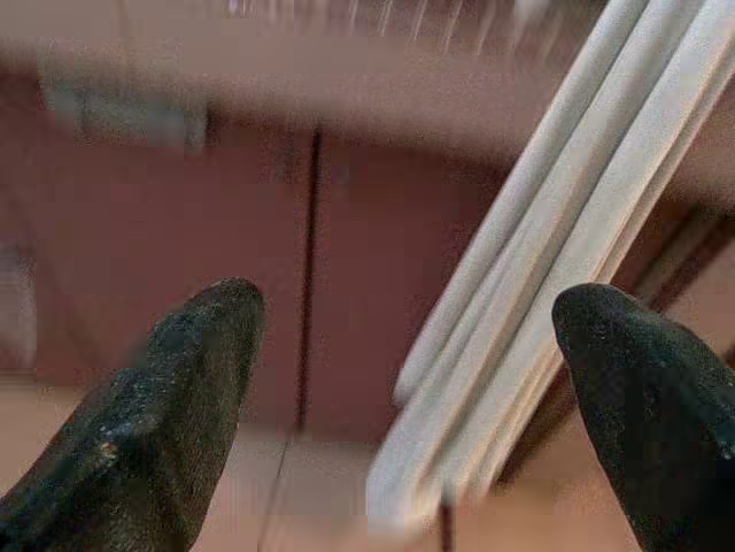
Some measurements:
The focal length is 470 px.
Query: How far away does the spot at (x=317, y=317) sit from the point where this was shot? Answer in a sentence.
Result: In this image, the depth of the spot at (x=317, y=317) is roughly 0.565 metres.
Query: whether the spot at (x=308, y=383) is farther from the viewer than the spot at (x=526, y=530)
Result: no
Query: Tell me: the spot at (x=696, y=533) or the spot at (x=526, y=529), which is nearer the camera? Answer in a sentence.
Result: Of the spot at (x=696, y=533) and the spot at (x=526, y=529), the camera is closer to the spot at (x=696, y=533).
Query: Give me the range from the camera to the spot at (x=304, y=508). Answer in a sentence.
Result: The distance between the lens and the spot at (x=304, y=508) is 0.812 metres.
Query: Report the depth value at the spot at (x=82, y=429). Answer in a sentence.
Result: The spot at (x=82, y=429) lies at roughly 0.056 metres from the camera.
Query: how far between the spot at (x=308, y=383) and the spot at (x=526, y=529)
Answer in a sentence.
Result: The straight-line distance between the spot at (x=308, y=383) and the spot at (x=526, y=529) is 0.478 metres.
